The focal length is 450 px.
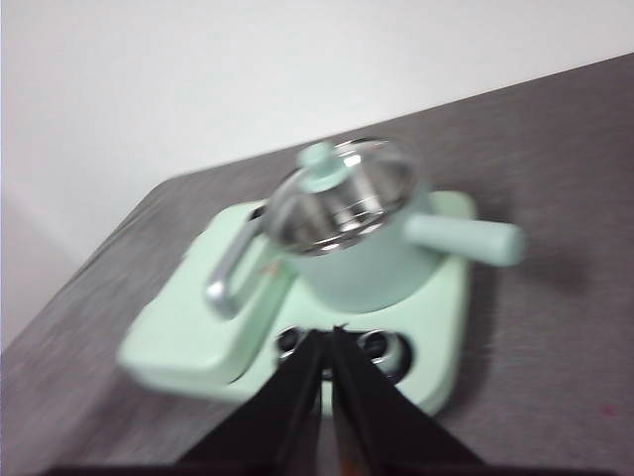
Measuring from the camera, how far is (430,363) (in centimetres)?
34.1

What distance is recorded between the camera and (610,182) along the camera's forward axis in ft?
1.518

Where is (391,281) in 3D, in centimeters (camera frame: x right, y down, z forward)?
(5.7, 3.8, 38.3)

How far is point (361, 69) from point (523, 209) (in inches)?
15.94

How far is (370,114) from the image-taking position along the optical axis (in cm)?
81.6

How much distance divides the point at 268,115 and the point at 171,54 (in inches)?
8.39

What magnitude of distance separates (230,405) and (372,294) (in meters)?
0.207

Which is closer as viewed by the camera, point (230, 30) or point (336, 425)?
point (336, 425)

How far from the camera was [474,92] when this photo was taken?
2.386 feet

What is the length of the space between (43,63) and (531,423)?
3.658ft

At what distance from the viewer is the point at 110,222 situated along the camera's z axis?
1.332 m

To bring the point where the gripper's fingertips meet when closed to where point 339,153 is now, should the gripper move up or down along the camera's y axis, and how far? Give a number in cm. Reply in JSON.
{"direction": "up", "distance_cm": 11.4}

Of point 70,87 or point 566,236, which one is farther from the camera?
point 70,87

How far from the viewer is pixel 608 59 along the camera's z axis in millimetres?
628

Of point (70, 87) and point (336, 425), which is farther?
point (70, 87)

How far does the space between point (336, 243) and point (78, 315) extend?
618mm

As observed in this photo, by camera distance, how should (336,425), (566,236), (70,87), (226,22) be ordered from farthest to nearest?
(70,87) > (226,22) > (566,236) > (336,425)

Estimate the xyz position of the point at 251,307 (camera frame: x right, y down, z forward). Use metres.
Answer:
(-0.073, 0.070, 0.440)

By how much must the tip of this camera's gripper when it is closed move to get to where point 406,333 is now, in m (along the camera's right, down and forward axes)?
(0.067, 0.051, 0.246)

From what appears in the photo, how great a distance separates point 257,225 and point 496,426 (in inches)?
11.20

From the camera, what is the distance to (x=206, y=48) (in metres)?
0.827

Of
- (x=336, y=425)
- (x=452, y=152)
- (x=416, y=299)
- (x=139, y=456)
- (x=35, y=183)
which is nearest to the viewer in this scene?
(x=336, y=425)

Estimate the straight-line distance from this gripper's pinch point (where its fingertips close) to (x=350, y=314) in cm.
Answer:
29.7

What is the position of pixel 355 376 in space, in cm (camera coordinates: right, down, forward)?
(0.6, 2.9, 9.3)

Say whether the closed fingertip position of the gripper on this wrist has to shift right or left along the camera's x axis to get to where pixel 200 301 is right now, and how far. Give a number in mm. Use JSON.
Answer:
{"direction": "left", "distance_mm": 134}

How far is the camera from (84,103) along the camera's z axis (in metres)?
1.015

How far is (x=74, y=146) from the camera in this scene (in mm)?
1131
